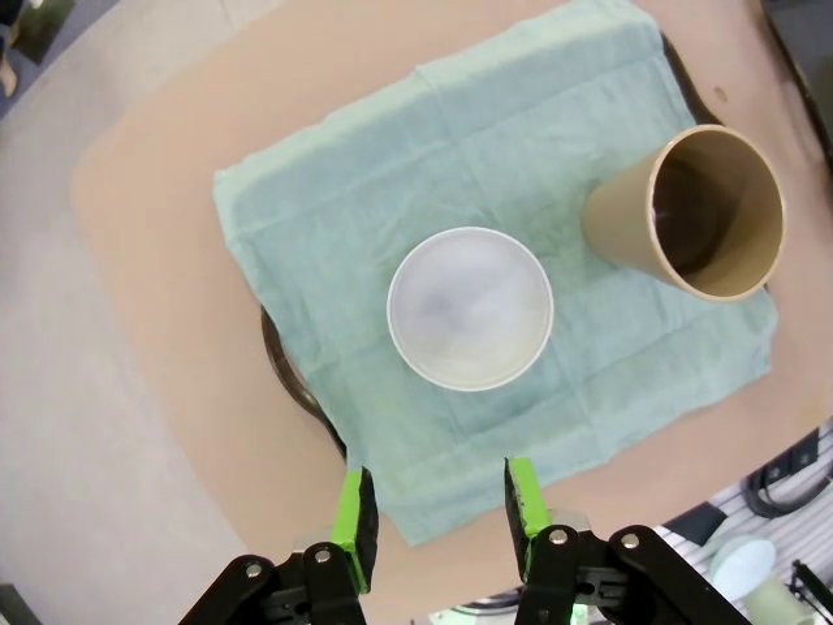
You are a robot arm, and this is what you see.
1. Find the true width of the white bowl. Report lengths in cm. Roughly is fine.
12
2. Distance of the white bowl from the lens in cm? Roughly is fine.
35
